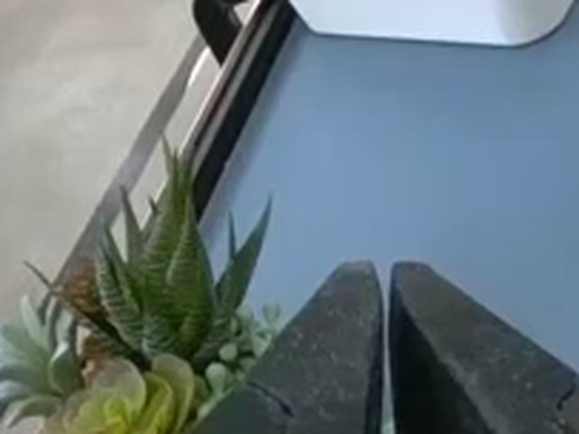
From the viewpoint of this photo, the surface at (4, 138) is 2.43m away.
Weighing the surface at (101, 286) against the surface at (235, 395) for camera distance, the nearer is the surface at (235, 395).
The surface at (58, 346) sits 0.36m from the camera.
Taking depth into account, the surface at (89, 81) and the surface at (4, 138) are 0.27m apart.
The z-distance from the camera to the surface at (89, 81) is 2.44m.
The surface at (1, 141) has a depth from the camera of 2.43m.
